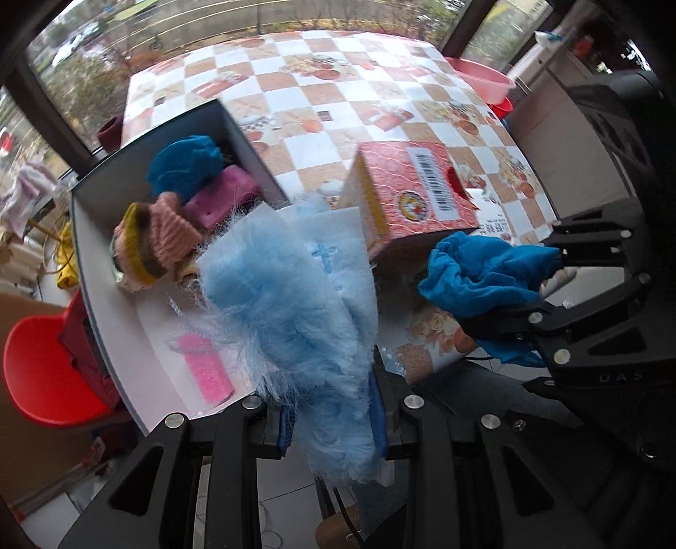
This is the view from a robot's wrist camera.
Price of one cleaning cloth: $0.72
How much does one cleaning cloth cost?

$0.72

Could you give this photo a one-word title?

Sorting

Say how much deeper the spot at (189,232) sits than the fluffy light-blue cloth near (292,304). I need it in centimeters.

13.6

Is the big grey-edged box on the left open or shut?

Open

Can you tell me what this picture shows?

Black mechanical grippers hold a fluffy light-blue item and a bright blue cloth near an open box of colourful items and a table with a checked cover.

